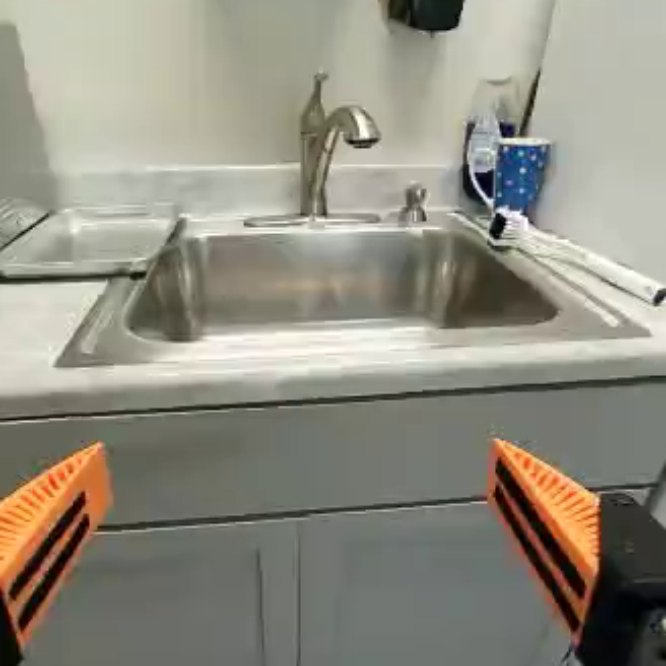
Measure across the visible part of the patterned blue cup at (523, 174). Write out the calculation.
Actual size ≈ 8.4 cm
Opposite edges: (495, 170), (543, 177)
Size in pixels = √((543 − 495)² + (177 − 170)²) = 49 px
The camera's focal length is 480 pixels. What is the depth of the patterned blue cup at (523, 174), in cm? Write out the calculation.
Depth = focal length × actual size / size in pixels = 480 × 8.4 / 49 = 82.3 cm
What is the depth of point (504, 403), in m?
0.518
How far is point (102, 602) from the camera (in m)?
0.596
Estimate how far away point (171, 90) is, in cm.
89.7
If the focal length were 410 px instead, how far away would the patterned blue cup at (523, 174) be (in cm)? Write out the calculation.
Depth = focal length × actual size / size in pixels = 410 × 8.4 / 49 = 70.3 cm
